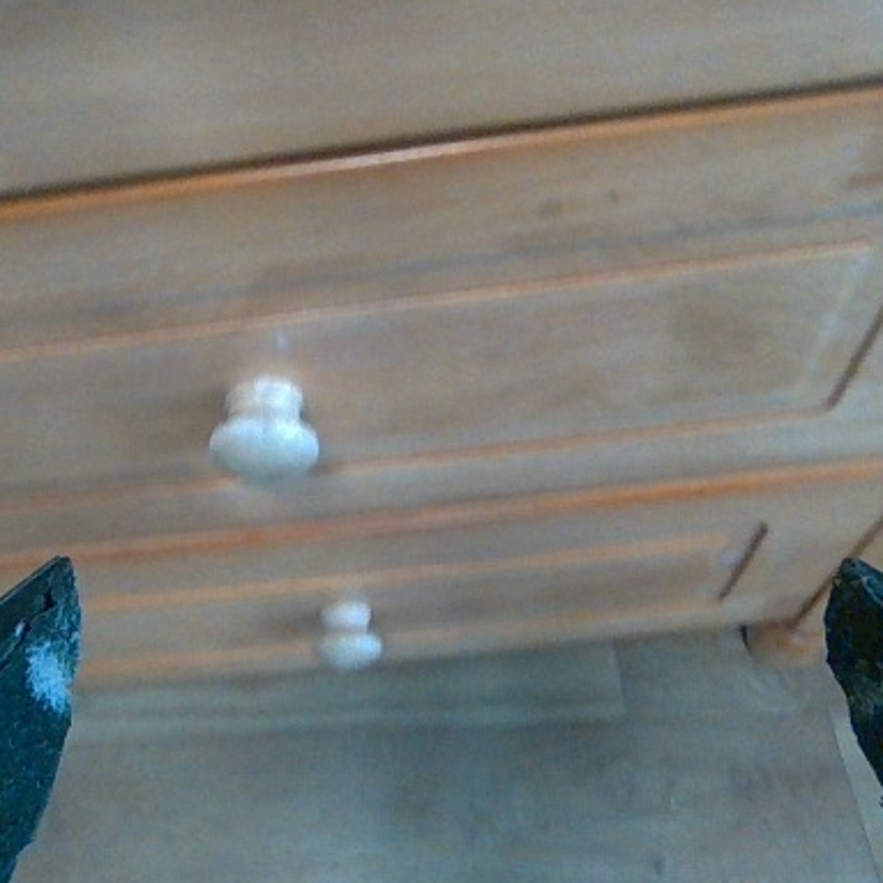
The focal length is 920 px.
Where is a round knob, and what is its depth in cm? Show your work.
Position in the image: (261, 443)
Endpoints: (242, 383), (276, 479)
Size in pixels = sqrt((276 - 242)**2 + (479 - 383)**2) = 102 px
Physical size ~ 2.3 cm
Distance = focal length * physical size / size in pixels = 920 * 2.3 / 102 = 20.7 cm
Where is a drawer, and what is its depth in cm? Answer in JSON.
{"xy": [538, 570], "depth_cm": 32.1}
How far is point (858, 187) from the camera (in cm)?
16.8
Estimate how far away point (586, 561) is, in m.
0.32
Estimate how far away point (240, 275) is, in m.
0.18
